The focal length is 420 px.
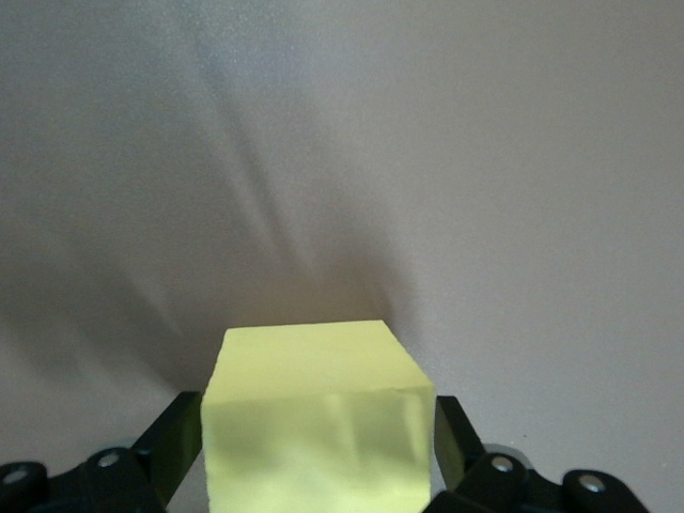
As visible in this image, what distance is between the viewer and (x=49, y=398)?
15.4 centimetres

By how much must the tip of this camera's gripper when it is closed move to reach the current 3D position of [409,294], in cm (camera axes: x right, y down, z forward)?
(3.7, -4.8, 0.7)

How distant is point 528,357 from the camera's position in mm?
187

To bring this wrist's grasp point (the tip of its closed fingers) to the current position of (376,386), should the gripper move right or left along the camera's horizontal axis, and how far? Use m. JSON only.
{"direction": "right", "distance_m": 0.019}

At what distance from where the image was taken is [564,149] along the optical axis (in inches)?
6.74

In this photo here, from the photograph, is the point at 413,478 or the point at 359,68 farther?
the point at 359,68

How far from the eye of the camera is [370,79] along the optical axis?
0.153 m

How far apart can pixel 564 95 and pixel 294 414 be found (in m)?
0.160

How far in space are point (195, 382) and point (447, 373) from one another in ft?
0.346

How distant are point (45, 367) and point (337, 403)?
0.381ft

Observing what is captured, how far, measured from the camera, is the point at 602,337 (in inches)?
7.53

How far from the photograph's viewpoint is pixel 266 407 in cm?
10.9

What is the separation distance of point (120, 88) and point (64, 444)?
0.134 meters

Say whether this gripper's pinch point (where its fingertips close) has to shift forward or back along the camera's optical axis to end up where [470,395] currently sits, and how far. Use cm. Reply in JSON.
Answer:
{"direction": "forward", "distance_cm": 2.1}

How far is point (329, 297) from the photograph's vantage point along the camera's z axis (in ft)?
0.543

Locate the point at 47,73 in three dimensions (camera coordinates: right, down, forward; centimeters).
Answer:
(-9.8, -6.2, 13.5)

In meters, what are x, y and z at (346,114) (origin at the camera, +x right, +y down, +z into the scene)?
(0.001, -0.054, 0.154)

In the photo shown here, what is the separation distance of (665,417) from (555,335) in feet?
0.270

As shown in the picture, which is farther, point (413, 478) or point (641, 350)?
point (641, 350)

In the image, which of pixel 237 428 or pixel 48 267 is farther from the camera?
pixel 48 267

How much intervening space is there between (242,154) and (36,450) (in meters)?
0.137

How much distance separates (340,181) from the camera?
158 mm

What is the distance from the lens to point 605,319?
190mm

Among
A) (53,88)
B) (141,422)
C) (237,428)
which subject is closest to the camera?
(237,428)

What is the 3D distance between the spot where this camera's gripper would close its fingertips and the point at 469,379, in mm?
69

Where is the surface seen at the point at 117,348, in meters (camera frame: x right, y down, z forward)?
(-0.086, 0.033, 0.155)

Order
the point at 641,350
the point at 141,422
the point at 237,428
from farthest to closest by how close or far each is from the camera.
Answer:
1. the point at 641,350
2. the point at 141,422
3. the point at 237,428
